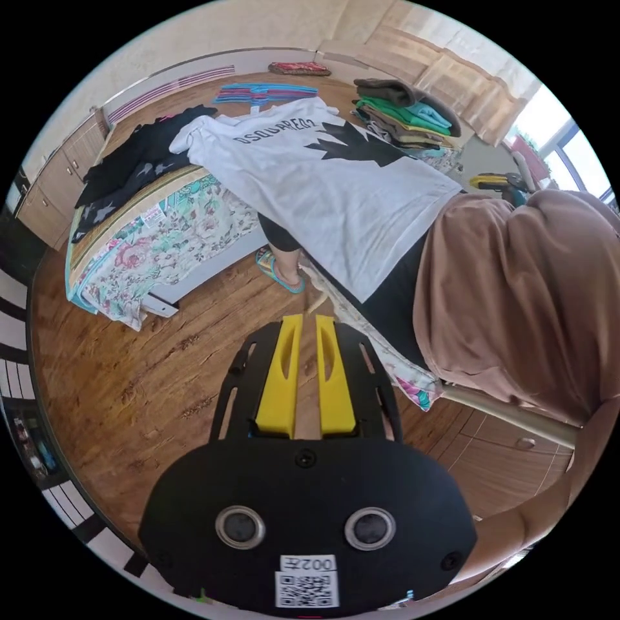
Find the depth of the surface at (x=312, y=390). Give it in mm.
Close to 739 millimeters.
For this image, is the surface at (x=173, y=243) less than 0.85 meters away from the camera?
Yes
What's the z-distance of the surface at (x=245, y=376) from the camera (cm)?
7.7 centimeters, roughly.
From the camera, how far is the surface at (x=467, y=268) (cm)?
Looks like 16.0 centimeters.
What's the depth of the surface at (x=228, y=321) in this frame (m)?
Approximately 0.741 meters.
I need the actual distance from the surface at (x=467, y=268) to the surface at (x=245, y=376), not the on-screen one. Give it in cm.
They're about 23.8 centimeters apart.
